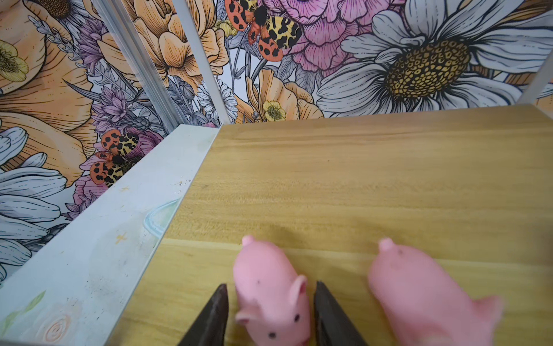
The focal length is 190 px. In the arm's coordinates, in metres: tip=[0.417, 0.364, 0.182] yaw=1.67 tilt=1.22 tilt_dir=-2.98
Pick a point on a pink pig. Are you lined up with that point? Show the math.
Pink pig: at (269, 311)
Going straight down, the gripper lands at: (269, 294)
Offset right in the picture ≈ 0.002 m
Offset up in the picture ≈ -0.010 m
Picture right, in the arm's axes = (cos(yaw), sin(yaw)) = (cos(1.67), sin(1.67)) = (-0.099, 0.995)
Picture up, in the arm's axes = (-sin(yaw), cos(yaw)) = (-0.995, -0.099)
Move = offset right · picture right + offset up · picture up = 0.002 · (-0.099, 0.995) + (-0.010) · (-0.995, -0.099) = (0.010, 0.003) m
New position = tip + move = (0.417, 0.364) + (0.010, 0.003) = (0.427, 0.367) m
Distance to move = √(0.010² + 0.003²) = 0.010 m
Lined up (within 0.02 m)? 0.010 < 0.02, so yes
